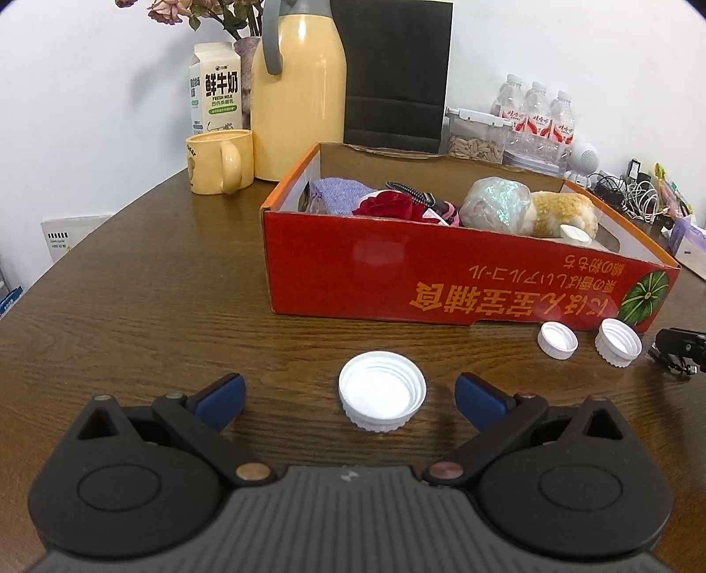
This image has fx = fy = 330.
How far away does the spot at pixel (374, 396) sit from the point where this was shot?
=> 14.5 centimeters
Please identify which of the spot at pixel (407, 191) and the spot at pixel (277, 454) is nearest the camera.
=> the spot at pixel (277, 454)
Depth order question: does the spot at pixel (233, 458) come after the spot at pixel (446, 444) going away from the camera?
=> no
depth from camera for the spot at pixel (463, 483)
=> 5.7 centimeters
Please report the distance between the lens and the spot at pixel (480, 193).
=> 25.1 centimeters
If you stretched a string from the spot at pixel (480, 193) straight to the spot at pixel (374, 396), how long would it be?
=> 19.3 centimeters
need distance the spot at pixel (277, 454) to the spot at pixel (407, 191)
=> 24.2 centimeters
